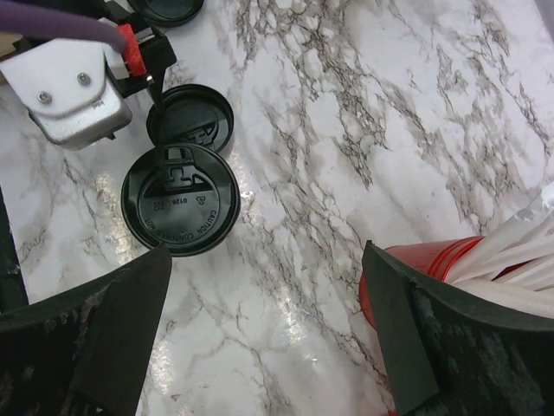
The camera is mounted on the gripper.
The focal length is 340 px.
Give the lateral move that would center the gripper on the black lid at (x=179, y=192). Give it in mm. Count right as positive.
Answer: -68
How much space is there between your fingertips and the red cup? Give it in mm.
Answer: 186
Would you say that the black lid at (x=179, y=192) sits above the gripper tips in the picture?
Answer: yes
